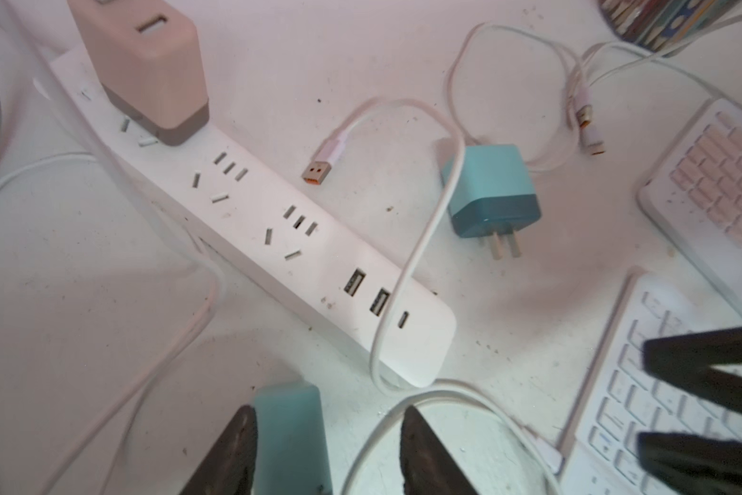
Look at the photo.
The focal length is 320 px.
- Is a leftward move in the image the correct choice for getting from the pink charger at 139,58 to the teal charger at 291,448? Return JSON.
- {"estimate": "no"}
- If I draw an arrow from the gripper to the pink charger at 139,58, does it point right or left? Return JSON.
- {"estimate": "left"}
